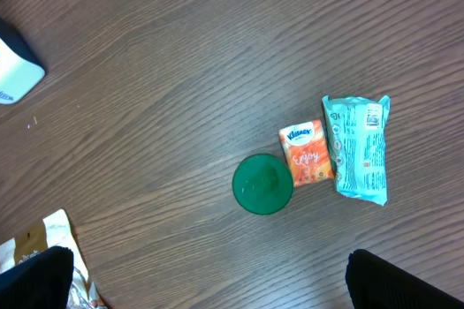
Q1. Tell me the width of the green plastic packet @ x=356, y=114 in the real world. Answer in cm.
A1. About 6.7 cm, judging by the image.

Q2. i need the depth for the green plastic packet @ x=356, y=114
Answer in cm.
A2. Approximately 34.2 cm.

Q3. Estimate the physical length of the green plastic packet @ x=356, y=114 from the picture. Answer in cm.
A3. It comes to about 12.3 cm.

